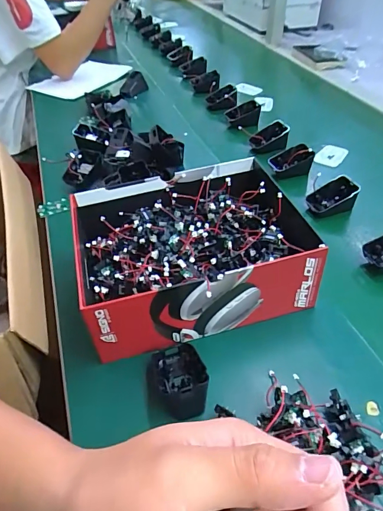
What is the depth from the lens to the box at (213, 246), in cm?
45.2
